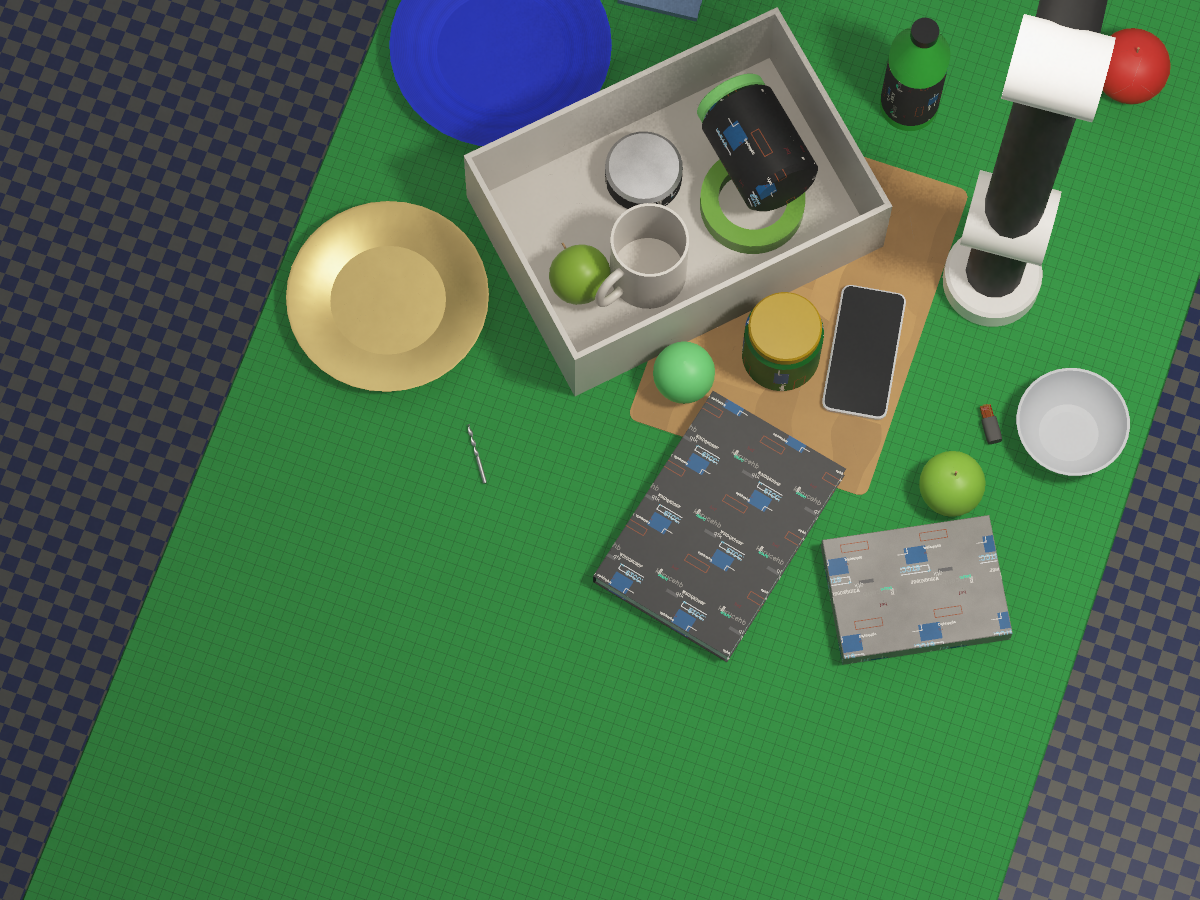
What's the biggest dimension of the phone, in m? 0.15 meters
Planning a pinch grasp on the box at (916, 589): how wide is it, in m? 0.18 meters
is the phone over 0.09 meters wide No
